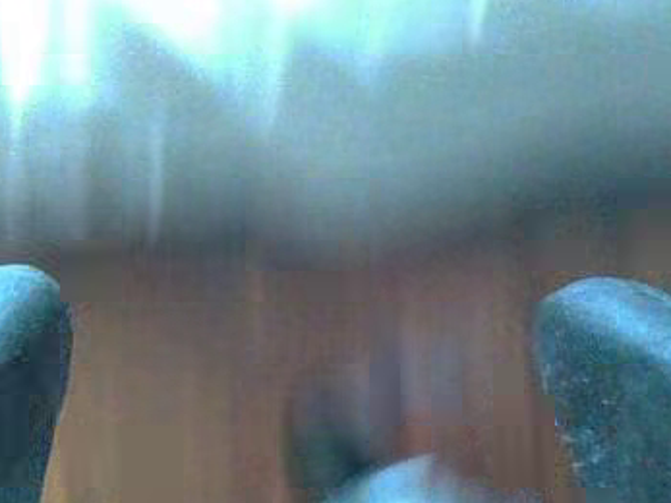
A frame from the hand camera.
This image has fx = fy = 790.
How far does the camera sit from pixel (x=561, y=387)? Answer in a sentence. In this image, the depth of pixel (x=561, y=387) is roughly 3.9 in.
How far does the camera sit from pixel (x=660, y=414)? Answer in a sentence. In this image, the depth of pixel (x=660, y=414) is roughly 3.1 in.
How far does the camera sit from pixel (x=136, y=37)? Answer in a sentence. In this image, the depth of pixel (x=136, y=37) is roughly 11.8 in.
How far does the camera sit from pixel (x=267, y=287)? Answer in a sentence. In this image, the depth of pixel (x=267, y=287) is roughly 27.4 in.
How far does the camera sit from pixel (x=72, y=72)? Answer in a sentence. In this image, the depth of pixel (x=72, y=72) is roughly 12.2 in.
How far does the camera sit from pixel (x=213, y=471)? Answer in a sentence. In this image, the depth of pixel (x=213, y=471) is roughly 27.0 in.
